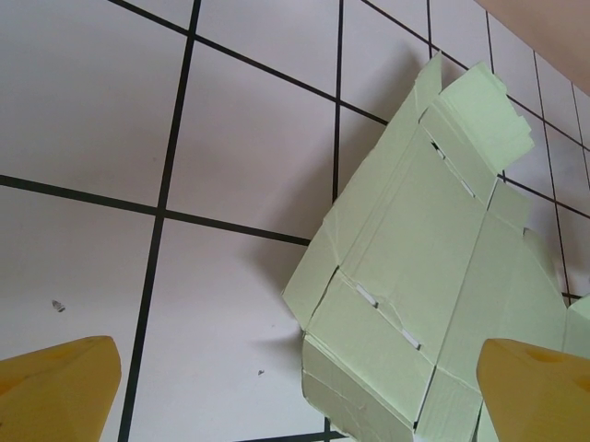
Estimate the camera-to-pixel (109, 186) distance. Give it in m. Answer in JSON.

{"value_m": 0.157}

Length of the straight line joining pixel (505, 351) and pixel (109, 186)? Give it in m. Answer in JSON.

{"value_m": 0.155}

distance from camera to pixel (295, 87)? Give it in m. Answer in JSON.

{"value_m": 0.226}

